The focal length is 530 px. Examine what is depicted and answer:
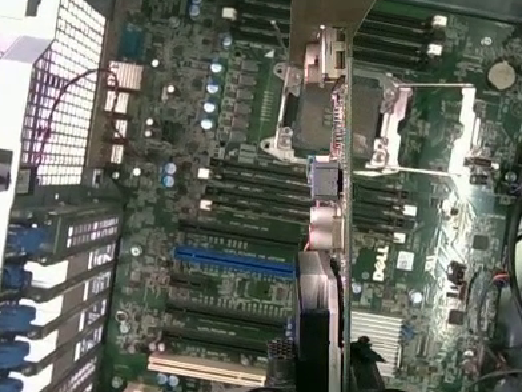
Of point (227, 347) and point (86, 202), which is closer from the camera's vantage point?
point (86, 202)

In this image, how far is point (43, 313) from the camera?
0.294 metres

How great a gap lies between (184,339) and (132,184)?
0.396 ft

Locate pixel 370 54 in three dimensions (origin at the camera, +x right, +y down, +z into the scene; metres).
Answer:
(0.080, -0.103, 0.377)

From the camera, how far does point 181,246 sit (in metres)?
0.391

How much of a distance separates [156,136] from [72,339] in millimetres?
149

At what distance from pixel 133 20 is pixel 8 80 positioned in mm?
161

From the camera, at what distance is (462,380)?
38.2 centimetres

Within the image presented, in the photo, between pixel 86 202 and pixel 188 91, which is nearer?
pixel 86 202

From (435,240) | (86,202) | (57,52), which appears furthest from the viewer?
(435,240)

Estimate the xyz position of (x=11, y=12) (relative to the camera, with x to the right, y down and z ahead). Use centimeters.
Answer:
(-19.3, -14.2, 41.8)

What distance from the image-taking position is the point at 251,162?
38.7cm

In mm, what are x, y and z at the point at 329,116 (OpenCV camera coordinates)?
(50, -58, 380)

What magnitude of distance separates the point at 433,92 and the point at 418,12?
59 mm

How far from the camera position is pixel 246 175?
38.6 cm

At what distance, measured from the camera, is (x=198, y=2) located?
15.06 inches

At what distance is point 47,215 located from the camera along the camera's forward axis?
0.941 ft

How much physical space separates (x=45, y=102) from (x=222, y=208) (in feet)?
0.485

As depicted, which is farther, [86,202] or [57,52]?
[86,202]

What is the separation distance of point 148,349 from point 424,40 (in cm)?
30.5

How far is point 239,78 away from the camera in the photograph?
38.4 centimetres

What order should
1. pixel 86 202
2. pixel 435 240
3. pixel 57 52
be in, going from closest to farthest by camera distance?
1. pixel 57 52
2. pixel 86 202
3. pixel 435 240

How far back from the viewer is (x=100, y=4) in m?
0.335
